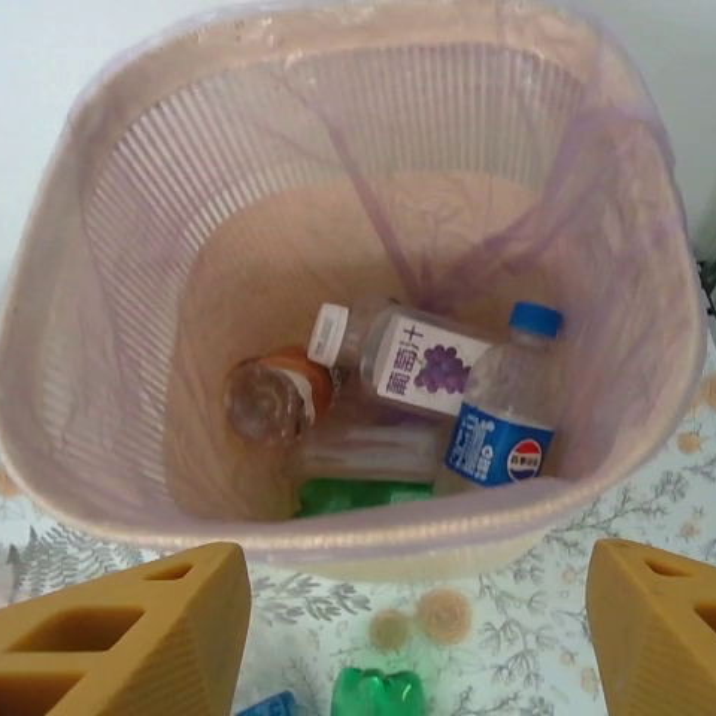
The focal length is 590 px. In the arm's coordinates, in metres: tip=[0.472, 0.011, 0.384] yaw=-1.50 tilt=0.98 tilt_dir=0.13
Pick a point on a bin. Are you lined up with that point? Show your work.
Bin: pixel (41, 433)
Going straight down, the gripper lands at: (465, 660)
Error right in the image ≈ -0.135 m
Error up in the image ≈ 0.059 m
Image right, in the arm's axes = (cos(yaw), sin(yaw)) = (cos(-1.50), sin(-1.50)) = (0.071, -0.997)
Image up, in the arm's axes = (-sin(yaw), cos(yaw)) = (0.997, 0.071)
Move = error right × image right + error up × image up = -0.135 × (0.071, -0.997) + 0.059 × (0.997, 0.071) = (0.049, 0.139) m
Goal = tip + move = (0.472, 0.011) + (0.049, 0.139) = (0.521, 0.150) m
Length of the move = √(0.049² + 0.139²) = 0.147 m
Lined up (within 0.02 m)? 0.147 ≥ 0.02, so no
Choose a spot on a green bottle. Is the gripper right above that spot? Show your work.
Green bottle: pixel (361, 497)
Going straight down, the gripper lands at: (465, 660)
Error right in the image ≈ -0.067 m
Error up in the image ≈ 0.102 m
Image right, in the arm's axes = (cos(yaw), sin(yaw)) = (cos(-1.50), sin(-1.50)) = (0.071, -0.997)
Image up, in the arm's axes = (-sin(yaw), cos(yaw)) = (0.997, 0.071)
Move = error right × image right + error up × image up = -0.067 × (0.071, -0.997) + 0.102 × (0.997, 0.071) = (0.097, 0.074) m
Goal = tip + move = (0.472, 0.011) + (0.097, 0.074) = (0.569, 0.085) m
Length of the move = √(0.097² + 0.074²) = 0.122 m
Lined up (within 0.02 m)? 0.122 ≥ 0.02, so no
